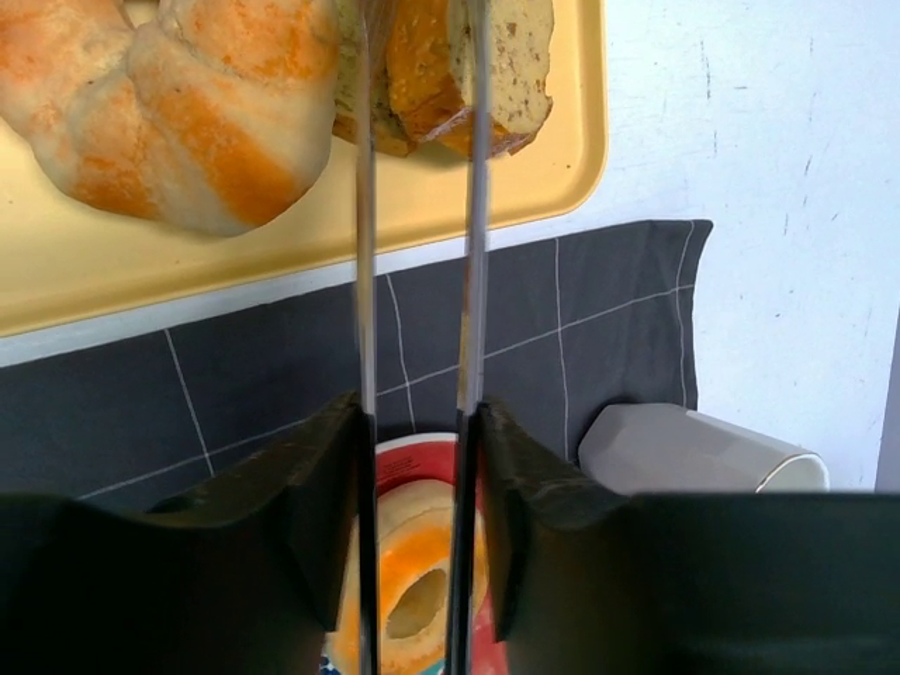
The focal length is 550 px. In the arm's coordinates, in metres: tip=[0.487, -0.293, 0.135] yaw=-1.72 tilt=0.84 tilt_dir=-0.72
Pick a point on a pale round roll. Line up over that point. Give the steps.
Pale round roll: pixel (416, 509)
Where the gripper would land: (301, 337)
Error right in the picture ~ 0.036 m
Error up in the picture ~ -0.074 m
Picture right, in the arm's axes = (cos(yaw), sin(yaw)) = (cos(-1.72), sin(-1.72)) = (-0.149, -0.989)
Picture up, in the arm's axes = (-sin(yaw), cos(yaw)) = (0.989, -0.149)
Move = error right * picture right + error up * picture up = 0.036 * (-0.149, -0.989) + (-0.074) * (0.989, -0.149) = (-0.079, -0.025) m
Goal = tip + move = (0.487, -0.293) + (-0.079, -0.025) = (0.408, -0.318) m
Distance to move = sqrt((-0.079)**2 + (-0.025)**2) = 0.083 m
Lined up already (within 0.02 m)? 0.083 >= 0.02, so no
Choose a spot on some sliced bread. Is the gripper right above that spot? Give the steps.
Sliced bread: pixel (429, 48)
Where the gripper would land: (301, 337)
Error right in the picture ~ 0.027 m
Error up in the picture ~ 0.103 m
Picture right, in the arm's axes = (cos(yaw), sin(yaw)) = (cos(-1.72), sin(-1.72)) = (-0.149, -0.989)
Picture up, in the arm's axes = (-sin(yaw), cos(yaw)) = (0.989, -0.149)
Move = error right * picture right + error up * picture up = 0.027 * (-0.149, -0.989) + 0.103 * (0.989, -0.149) = (0.098, -0.042) m
Goal = tip + move = (0.487, -0.293) + (0.098, -0.042) = (0.585, -0.335) m
Distance to move = sqrt(0.098**2 + (-0.042)**2) = 0.107 m
Lined up (within 0.02 m)? 0.107 >= 0.02, so no
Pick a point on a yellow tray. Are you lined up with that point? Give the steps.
Yellow tray: pixel (76, 260)
Where the gripper would land: (301, 337)
Error right in the picture ~ -0.080 m
Error up in the picture ~ 0.036 m
Picture right, in the arm's axes = (cos(yaw), sin(yaw)) = (cos(-1.72), sin(-1.72)) = (-0.149, -0.989)
Picture up, in the arm's axes = (-sin(yaw), cos(yaw)) = (0.989, -0.149)
Move = error right * picture right + error up * picture up = -0.080 * (-0.149, -0.989) + 0.036 * (0.989, -0.149) = (0.048, 0.074) m
Goal = tip + move = (0.487, -0.293) + (0.048, 0.074) = (0.535, -0.219) m
Distance to move = sqrt(0.048**2 + 0.074**2) = 0.088 m
Lined up (within 0.02 m)? 0.088 >= 0.02, so no
